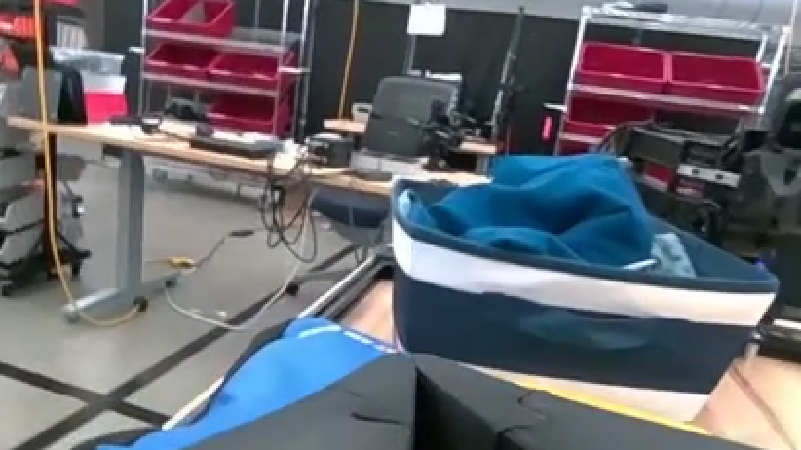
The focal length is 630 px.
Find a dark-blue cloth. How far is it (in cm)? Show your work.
Position in the image: (558, 205)
Edge pixels: (453, 189), (647, 216)
Apparent size = sqrt((647 - 453)**2 + (216 - 189)**2) = 196 px
Actual size ~ 15.8 cm
Distance = focal length * actual size / apparent size = 630 * 15.8 / 196 = 50.8 cm
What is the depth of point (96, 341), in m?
2.38
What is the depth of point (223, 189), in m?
4.92
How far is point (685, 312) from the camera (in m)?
0.44
